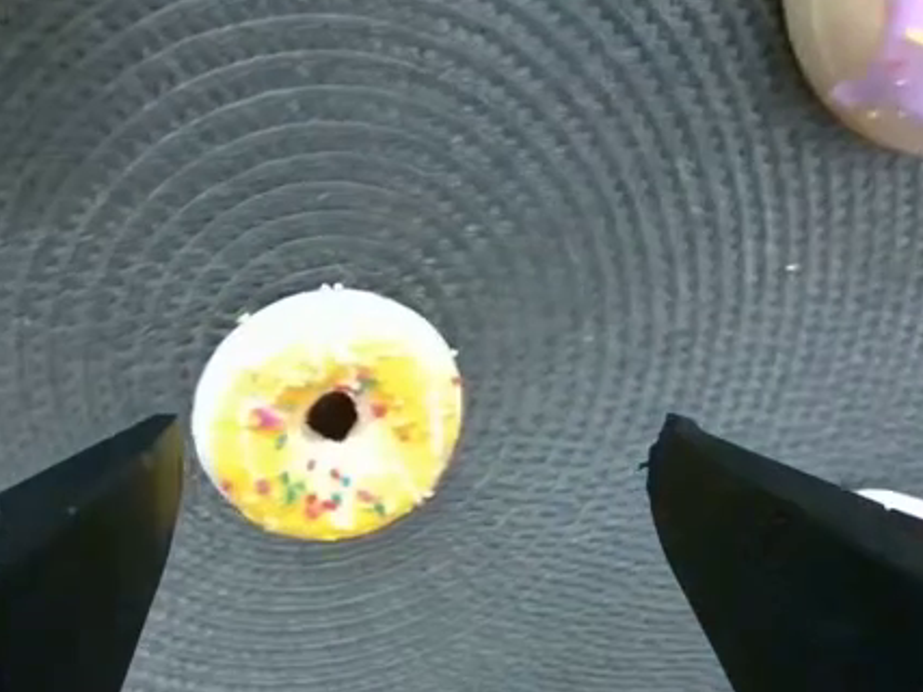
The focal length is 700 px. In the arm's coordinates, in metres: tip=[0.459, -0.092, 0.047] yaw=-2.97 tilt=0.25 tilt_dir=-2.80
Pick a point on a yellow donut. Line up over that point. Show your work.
Yellow donut: at (327, 414)
Where the gripper would land: (405, 426)
Offset right in the picture ≈ -0.013 m
Offset up in the picture ≈ 0.002 m
Picture right, in the arm's axes = (cos(yaw), sin(yaw)) = (cos(-2.97), sin(-2.97)) = (-0.985, -0.171)
Picture up, in the arm's axes = (-sin(yaw), cos(yaw)) = (0.171, -0.985)
Move = offset right * picture right + offset up * picture up = -0.013 * (-0.985, -0.171) + 0.002 * (0.171, -0.985) = (0.013, 0.000) m
Goal = tip + move = (0.459, -0.092) + (0.013, 0.000) = (0.472, -0.092) m
Distance to move = sqrt(0.013^2 + 0.000^2) = 0.013 m
Lined up to begin with (within 0.02 m)? 0.013 < 0.02, so yes
